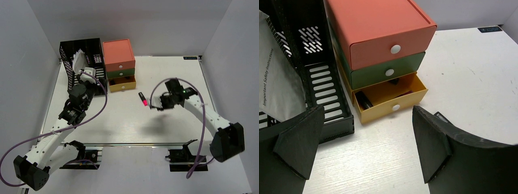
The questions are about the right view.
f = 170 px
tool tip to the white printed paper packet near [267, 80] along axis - 12.9cm.
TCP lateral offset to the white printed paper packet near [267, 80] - 19.0cm to the left.
